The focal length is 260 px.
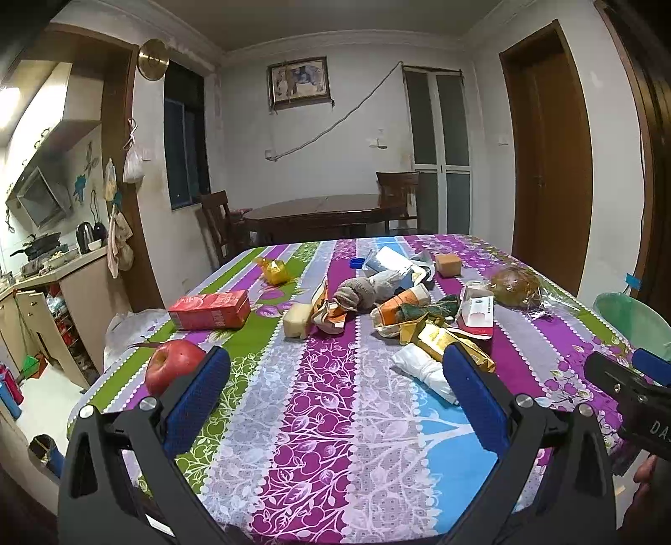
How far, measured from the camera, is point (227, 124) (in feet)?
7.168

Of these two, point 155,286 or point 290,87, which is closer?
point 155,286

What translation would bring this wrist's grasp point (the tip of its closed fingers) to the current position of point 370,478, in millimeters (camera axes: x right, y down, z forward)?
(24, 110, 13)

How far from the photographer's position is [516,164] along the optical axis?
1663 millimetres

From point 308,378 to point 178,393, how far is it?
201 mm

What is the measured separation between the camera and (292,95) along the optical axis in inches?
80.59

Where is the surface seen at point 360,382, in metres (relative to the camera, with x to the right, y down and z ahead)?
(0.023, 0.105, 0.245)

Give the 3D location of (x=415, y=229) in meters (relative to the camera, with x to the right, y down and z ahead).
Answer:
(0.769, -0.484, 2.433)

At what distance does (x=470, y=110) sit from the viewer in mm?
2016

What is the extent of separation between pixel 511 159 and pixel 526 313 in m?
2.204

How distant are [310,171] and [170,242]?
146.9cm

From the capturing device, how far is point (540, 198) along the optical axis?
1663mm

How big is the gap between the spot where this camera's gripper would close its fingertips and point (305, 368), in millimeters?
160

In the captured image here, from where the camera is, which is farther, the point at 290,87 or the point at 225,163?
the point at 225,163

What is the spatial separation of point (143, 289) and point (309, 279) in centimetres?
145.1

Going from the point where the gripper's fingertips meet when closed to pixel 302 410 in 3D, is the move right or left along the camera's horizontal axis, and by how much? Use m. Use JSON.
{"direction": "left", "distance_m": 0.032}

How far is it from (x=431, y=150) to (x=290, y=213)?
173.7cm

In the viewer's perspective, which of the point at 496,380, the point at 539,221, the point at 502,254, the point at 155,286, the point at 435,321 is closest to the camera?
the point at 496,380

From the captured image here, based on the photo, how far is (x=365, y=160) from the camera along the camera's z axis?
2306 millimetres

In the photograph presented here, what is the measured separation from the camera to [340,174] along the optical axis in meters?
2.367

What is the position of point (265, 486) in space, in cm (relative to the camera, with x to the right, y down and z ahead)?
(-5.3, 15.4, 13.8)

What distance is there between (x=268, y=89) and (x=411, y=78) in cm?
147.3

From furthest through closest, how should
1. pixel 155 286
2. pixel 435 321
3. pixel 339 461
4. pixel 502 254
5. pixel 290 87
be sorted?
pixel 290 87 → pixel 155 286 → pixel 502 254 → pixel 435 321 → pixel 339 461

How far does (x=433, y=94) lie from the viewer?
204.3 cm

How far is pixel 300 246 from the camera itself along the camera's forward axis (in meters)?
0.787

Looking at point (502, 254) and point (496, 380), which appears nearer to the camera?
point (496, 380)

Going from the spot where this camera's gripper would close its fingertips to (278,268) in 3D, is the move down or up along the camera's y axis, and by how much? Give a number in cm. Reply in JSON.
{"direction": "up", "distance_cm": 5.4}
